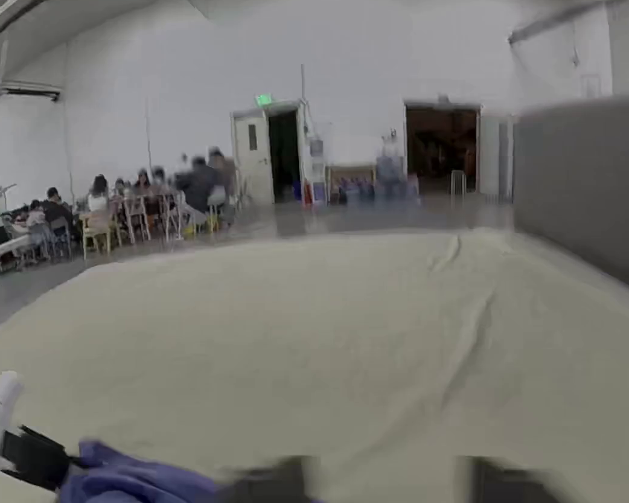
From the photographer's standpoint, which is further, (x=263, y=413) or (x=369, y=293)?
(x=369, y=293)

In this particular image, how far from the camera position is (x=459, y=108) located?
654.9 cm

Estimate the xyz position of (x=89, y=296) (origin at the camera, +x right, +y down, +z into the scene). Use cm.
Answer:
(-78.0, 11.7, 103.2)

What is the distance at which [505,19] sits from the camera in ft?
19.04

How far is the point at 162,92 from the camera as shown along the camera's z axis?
6.66 metres

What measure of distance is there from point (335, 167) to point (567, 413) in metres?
6.55

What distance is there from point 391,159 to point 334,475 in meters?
6.72

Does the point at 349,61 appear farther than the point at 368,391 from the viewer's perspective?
Yes

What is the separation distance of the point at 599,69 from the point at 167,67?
9143mm

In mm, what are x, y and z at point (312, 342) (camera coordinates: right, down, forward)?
(-5, 149, 559)

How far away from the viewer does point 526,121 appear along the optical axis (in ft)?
3.48

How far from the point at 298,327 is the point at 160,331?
1.013ft

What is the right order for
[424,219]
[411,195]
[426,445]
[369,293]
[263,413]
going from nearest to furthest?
[426,445], [263,413], [369,293], [424,219], [411,195]

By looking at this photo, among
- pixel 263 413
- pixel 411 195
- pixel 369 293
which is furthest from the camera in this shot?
pixel 411 195

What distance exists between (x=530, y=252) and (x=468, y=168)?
705.0cm

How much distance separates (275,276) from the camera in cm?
93.3

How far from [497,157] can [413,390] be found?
6619 millimetres

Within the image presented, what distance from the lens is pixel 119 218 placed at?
17.303 feet

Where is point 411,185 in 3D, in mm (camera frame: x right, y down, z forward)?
(1741, -1252, 6128)

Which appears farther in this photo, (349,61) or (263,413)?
(349,61)

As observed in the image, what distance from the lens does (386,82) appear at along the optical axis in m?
6.45

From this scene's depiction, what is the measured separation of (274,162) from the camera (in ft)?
23.69

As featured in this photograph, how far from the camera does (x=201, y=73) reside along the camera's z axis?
656.8 centimetres
